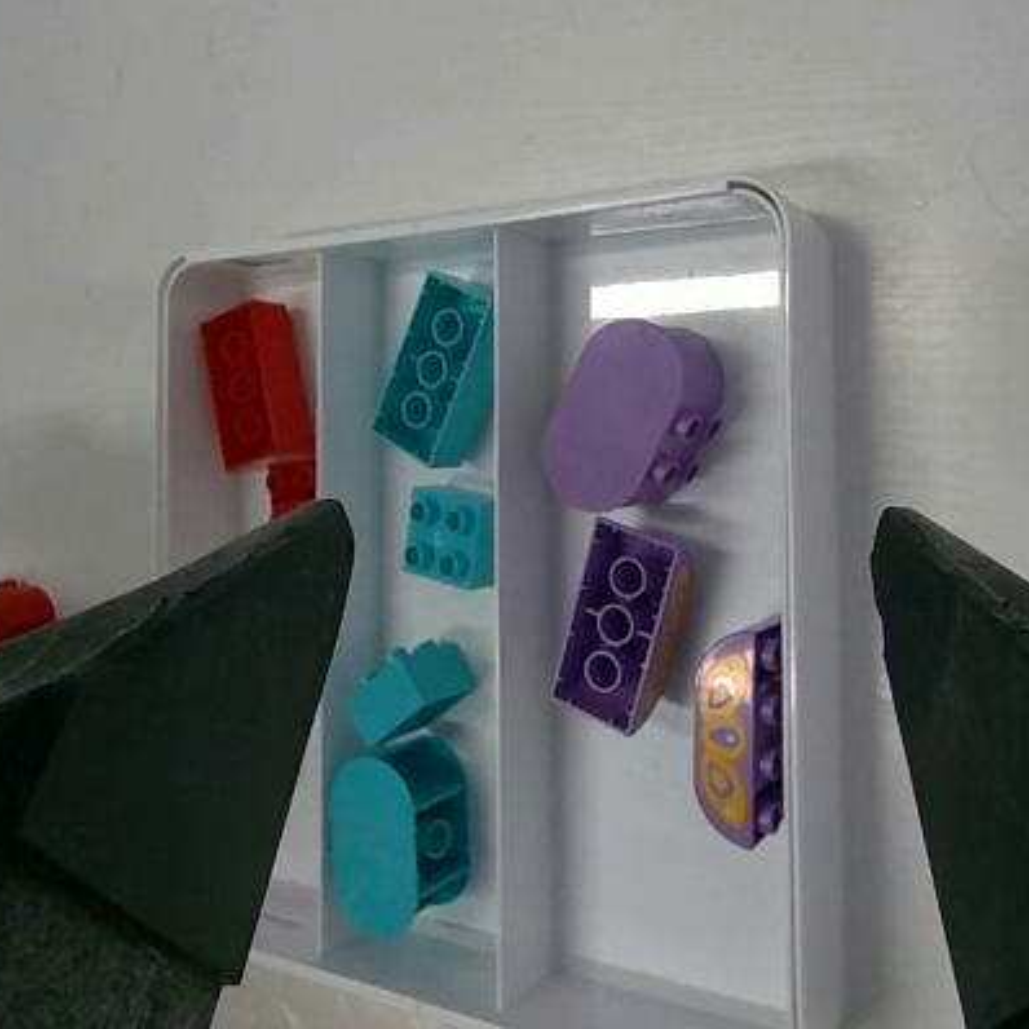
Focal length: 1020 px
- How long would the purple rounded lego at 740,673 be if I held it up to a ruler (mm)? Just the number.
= 60
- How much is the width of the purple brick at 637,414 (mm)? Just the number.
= 48
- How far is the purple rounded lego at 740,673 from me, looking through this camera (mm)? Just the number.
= 298
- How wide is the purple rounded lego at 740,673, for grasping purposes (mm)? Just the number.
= 25
